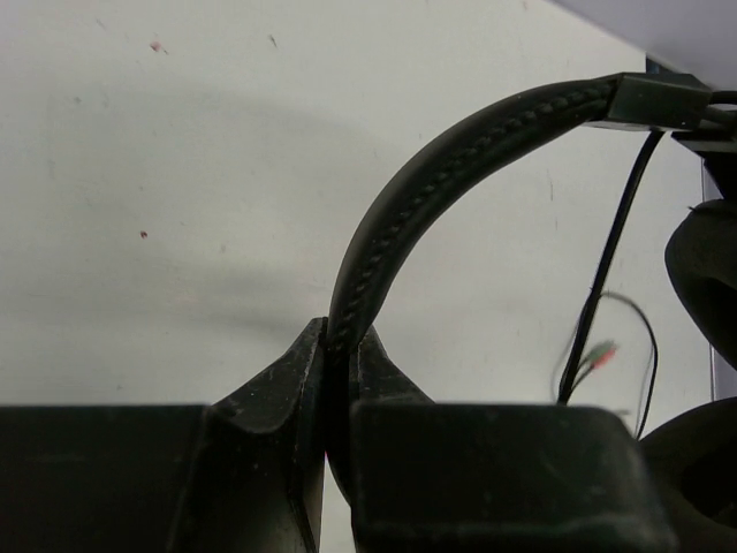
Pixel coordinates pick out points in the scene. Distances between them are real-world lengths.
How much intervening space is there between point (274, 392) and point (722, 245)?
0.412 ft

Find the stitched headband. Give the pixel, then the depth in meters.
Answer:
(461,138), 0.104 meters

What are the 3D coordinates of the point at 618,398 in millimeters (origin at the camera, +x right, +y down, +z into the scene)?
(282, 127, 487)

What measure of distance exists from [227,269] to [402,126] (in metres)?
0.202

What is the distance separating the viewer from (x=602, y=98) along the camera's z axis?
101 mm

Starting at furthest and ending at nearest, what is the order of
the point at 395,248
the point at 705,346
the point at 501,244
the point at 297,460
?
the point at 705,346 > the point at 501,244 > the point at 395,248 > the point at 297,460

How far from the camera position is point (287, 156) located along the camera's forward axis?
35.8cm

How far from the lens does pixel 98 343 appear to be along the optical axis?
0.294 metres

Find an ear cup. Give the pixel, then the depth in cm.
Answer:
(705,259), 13.0 cm

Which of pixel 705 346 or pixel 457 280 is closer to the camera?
pixel 457 280

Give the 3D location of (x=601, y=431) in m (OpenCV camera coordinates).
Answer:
(0.017, 0.011, 0.032)

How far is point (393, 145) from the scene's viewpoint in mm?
399

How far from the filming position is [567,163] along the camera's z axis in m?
0.488

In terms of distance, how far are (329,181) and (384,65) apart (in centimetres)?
12.5

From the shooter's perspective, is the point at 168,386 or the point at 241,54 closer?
the point at 168,386

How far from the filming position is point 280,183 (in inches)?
13.95

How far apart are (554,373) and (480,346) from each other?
0.316 feet

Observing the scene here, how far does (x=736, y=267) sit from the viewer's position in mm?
122

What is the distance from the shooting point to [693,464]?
0.158 meters
